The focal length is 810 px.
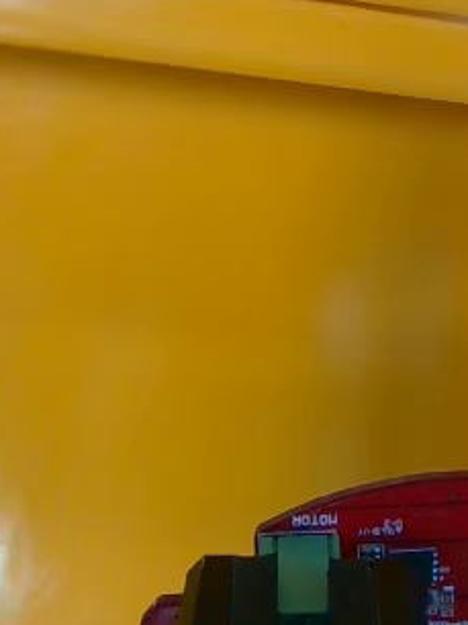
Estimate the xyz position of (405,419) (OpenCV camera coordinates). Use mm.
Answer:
(53, 33, 250)

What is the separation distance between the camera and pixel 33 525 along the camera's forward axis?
0.840 feet

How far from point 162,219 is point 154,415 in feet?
0.196

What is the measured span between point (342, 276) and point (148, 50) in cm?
10.6

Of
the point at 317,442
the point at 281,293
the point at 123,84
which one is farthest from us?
the point at 317,442

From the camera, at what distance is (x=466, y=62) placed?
0.145 meters

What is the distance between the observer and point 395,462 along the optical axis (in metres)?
0.256

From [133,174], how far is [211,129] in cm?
2.4

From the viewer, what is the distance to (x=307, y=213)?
0.222m

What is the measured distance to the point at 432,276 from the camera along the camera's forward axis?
0.759 ft

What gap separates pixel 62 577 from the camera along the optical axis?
0.866 ft

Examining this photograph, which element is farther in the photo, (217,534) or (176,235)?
(217,534)

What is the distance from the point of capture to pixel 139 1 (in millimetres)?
139

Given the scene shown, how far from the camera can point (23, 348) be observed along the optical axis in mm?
233

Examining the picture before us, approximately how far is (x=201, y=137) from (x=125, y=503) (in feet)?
0.374

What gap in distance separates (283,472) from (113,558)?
0.059 metres

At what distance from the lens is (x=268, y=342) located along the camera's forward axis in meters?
0.237

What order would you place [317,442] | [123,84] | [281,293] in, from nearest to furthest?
1. [123,84]
2. [281,293]
3. [317,442]

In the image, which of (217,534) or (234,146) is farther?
(217,534)

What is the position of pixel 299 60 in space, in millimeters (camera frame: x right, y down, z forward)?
(12, -47, 144)

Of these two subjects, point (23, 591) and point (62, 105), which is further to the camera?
point (23, 591)

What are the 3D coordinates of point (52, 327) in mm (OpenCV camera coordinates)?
(-50, 4, 231)

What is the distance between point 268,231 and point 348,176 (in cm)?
2.7
